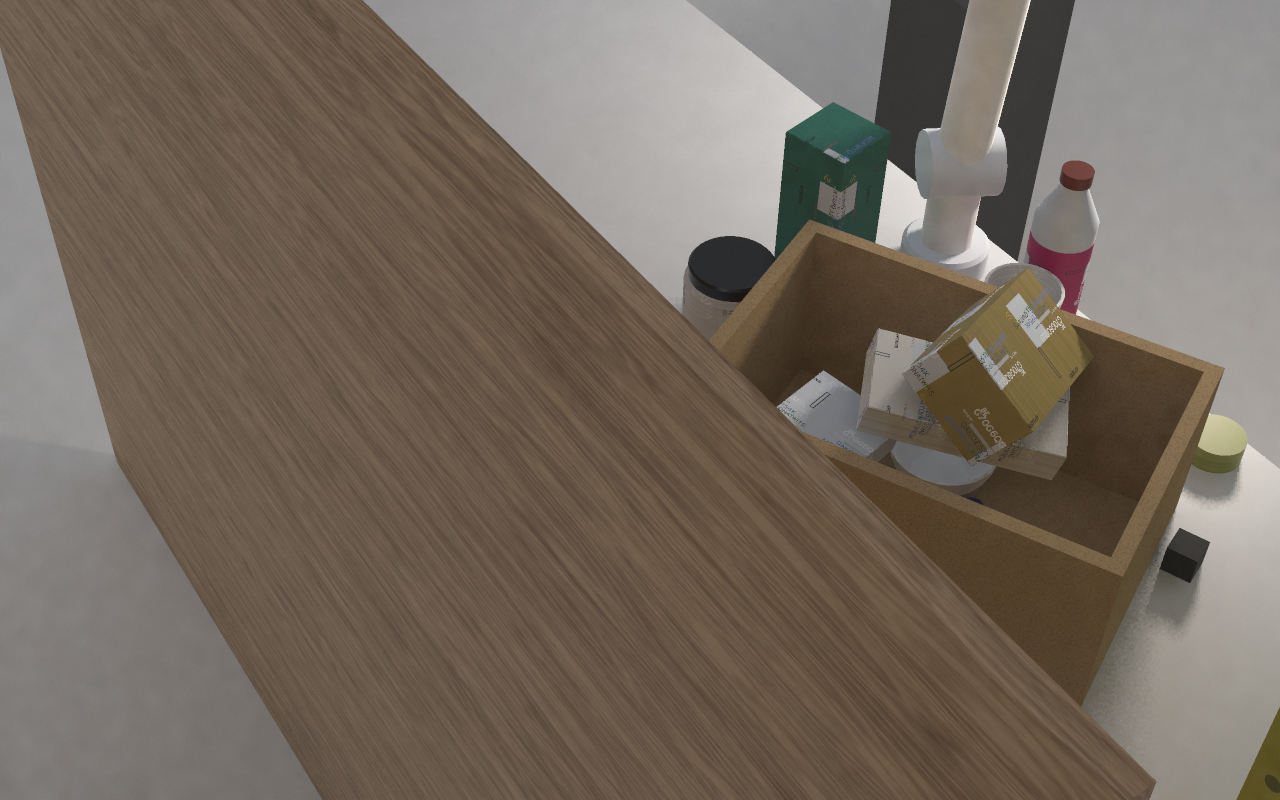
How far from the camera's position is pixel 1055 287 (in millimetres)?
1613

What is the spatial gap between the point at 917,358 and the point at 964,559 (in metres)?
0.173

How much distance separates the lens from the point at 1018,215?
3134 mm

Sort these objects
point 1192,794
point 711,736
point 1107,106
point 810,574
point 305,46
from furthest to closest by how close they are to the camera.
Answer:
point 1107,106 → point 1192,794 → point 305,46 → point 711,736 → point 810,574

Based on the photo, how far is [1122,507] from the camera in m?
1.519

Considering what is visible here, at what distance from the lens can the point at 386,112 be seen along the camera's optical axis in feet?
3.723

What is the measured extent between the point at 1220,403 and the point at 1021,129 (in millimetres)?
594

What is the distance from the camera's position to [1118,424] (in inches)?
58.34

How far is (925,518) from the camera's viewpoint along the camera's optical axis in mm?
1312

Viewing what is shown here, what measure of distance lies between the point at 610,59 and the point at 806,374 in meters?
0.580

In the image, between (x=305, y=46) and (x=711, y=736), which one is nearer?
(x=711, y=736)

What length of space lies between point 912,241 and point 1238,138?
211.8 centimetres

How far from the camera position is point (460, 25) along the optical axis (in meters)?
2.076

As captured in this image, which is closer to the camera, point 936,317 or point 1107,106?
point 936,317

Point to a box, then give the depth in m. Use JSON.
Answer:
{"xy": [999, 368], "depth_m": 1.334}

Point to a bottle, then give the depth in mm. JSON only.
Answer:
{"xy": [1066, 231], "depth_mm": 1591}

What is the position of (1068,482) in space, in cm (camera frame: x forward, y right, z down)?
(154.0, 38.6, 7.4)

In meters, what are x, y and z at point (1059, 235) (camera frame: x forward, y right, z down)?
(1.593, 0.391, -0.153)

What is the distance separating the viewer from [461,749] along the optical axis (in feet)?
5.292
